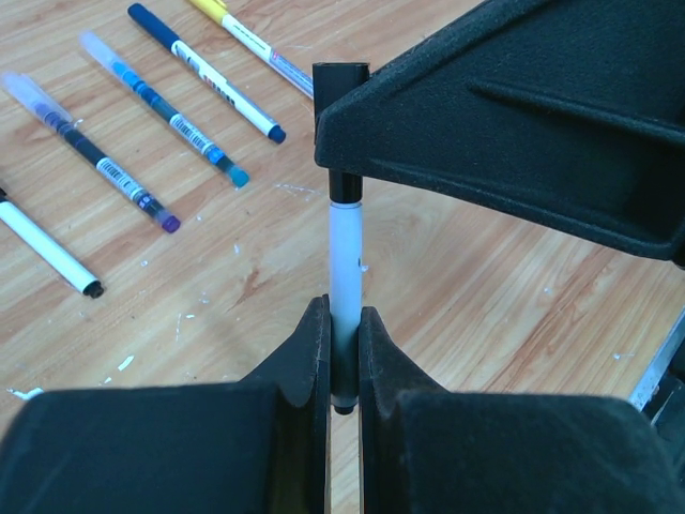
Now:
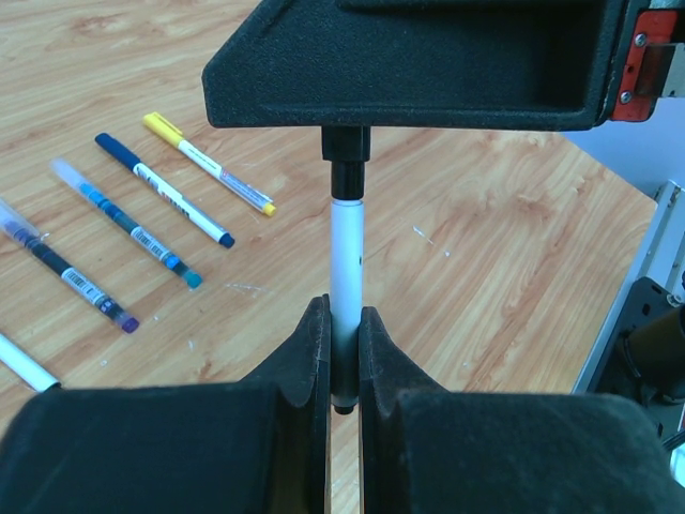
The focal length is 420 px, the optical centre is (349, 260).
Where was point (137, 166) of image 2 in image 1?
[175, 44]
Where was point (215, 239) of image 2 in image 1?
[264, 132]
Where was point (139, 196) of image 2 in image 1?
[180, 80]
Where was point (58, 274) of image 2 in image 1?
[93, 165]
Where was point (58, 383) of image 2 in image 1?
[97, 282]
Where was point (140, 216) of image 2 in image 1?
[181, 103]
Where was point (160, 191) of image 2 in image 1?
[201, 74]
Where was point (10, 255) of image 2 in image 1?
[43, 142]
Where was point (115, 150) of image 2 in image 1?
[150, 25]
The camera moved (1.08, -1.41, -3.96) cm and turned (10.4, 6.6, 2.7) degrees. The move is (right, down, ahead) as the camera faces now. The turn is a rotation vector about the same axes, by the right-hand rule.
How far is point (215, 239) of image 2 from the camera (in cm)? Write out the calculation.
Match in image 1: (264, 132)
Lens distortion: small
Without the rotation = (264, 132) rotated by (-10.4, -6.6, -2.7) degrees = (212, 214)
Shift in y = 214 - 239 = -25 px
Pixels from centre = 214 - 260 = -46 px
Depth = (focal length · move down - pixels from centre · move ahead) / shift = (420 · (-1.41) - (-46) · (-3.96)) / (-25) = (-592.2 - 182.16) / (-25) = -774.36 / (-25) = 31.0 cm
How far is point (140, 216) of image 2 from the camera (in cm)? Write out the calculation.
Match in image 1: (181, 103)
Lens distortion: small
Without the rotation = (181, 103) rotated by (-10.4, -6.6, -2.7) degrees = (126, 188)
Shift in y = 188 - 216 = -28 px
Pixels from centre = 188 - 260 = -72 px
Depth = (focal length · move down - pixels from centre · move ahead) / shift = (420 · (-1.41) - (-72) · (-3.96)) / (-28) = (-592.2 - 285.12) / (-28) = -877.32 / (-28) = 31.3 cm
